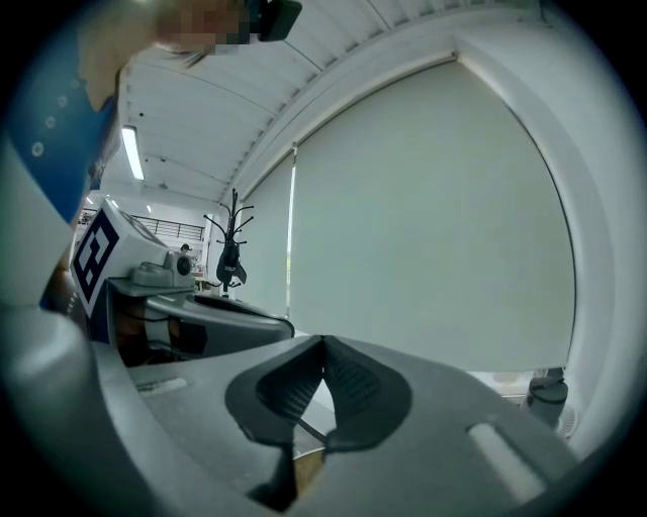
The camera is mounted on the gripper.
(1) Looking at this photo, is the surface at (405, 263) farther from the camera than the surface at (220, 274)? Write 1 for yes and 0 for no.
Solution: 0
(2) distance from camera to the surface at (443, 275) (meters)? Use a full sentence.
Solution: The scene depth at the surface at (443, 275) is 0.58 metres.
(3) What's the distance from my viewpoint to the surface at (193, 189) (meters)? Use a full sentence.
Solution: The depth of the surface at (193, 189) is 2.77 metres.
